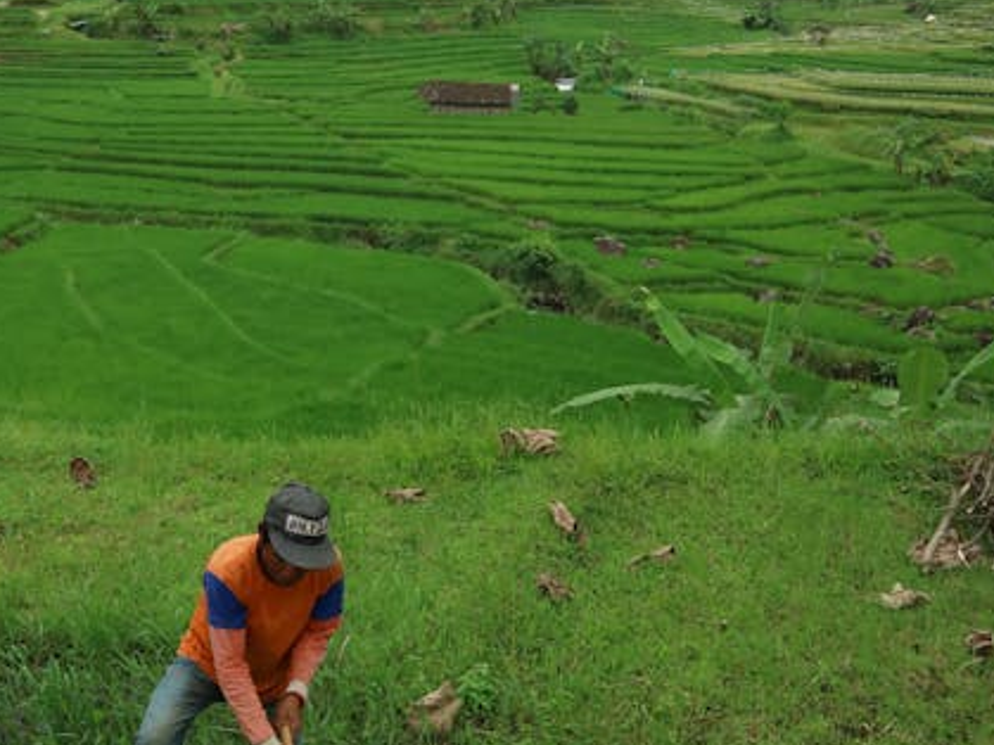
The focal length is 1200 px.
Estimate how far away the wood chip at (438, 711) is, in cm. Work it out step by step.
Opposite edges: (412, 727), (461, 695)
Real size ≈ 26.0 cm
Apparent size = √((461 - 412)² + (727 - 695)²) = 59 px
Depth = focal length · real size / apparent size = 1200 · 26.0 / 59 = 528.8 cm
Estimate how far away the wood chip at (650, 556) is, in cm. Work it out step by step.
Opposite edges: (628, 566), (677, 550)
Real size ≈ 28.3 cm
Apparent size = √((677 - 628)² + (566 - 550)²) = 52 px
Depth = focal length · real size / apparent size = 1200 · 28.3 / 52 = 653.1 cm
